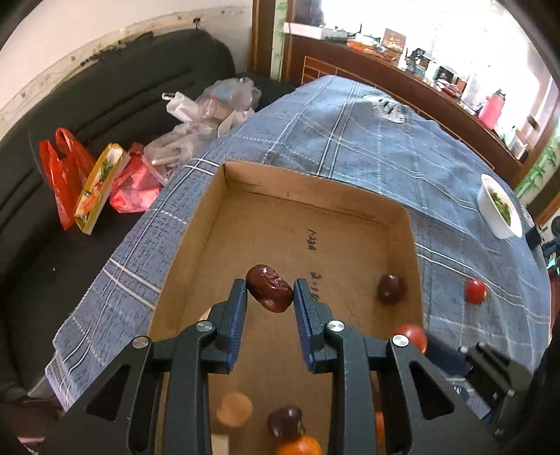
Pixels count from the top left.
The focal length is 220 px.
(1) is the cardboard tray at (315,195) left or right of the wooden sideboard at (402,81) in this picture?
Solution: left
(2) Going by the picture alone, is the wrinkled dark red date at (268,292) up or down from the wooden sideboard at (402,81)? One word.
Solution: down
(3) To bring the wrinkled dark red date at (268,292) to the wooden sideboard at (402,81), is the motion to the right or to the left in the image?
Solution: right
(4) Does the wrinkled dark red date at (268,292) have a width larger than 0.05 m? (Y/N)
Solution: N
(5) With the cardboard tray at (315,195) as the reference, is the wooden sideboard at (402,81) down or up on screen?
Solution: up
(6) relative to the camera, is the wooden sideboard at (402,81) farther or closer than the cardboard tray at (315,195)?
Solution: farther
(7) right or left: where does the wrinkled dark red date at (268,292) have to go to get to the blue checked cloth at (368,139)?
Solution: right
